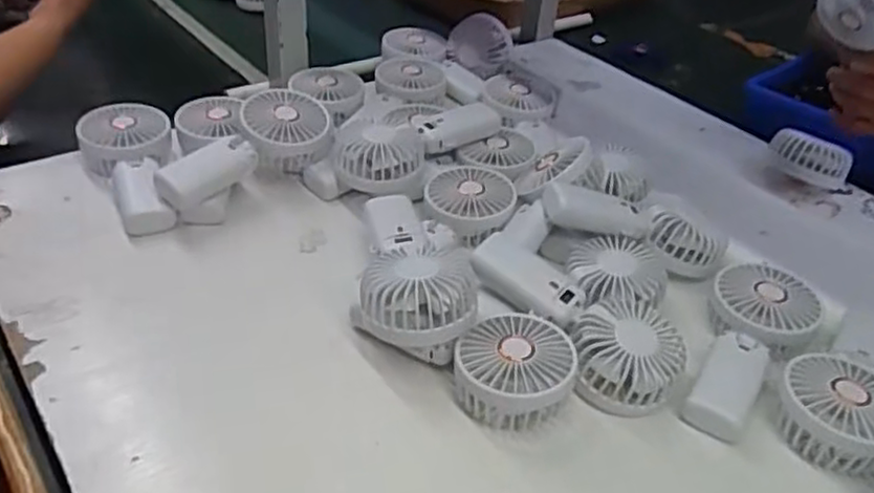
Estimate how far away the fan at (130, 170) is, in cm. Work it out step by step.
Opposite edges: (131, 102), (131, 236)
True size ~ 13.1 cm
Size in pixels = 236 - 102 = 134 px
Focal length ~ 730 px
Depth = focal length * true size / size in pixels = 730 * 13.1 / 134 = 71.4 cm
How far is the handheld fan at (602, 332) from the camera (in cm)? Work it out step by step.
Opposite edges: (495, 235), (648, 414)
True size ~ 18.3 cm
Size in pixels = sqrt((648 - 495)**2 + (414 - 235)**2) = 235 px
Depth = focal length * true size / size in pixels = 730 * 18.3 / 235 = 56.8 cm
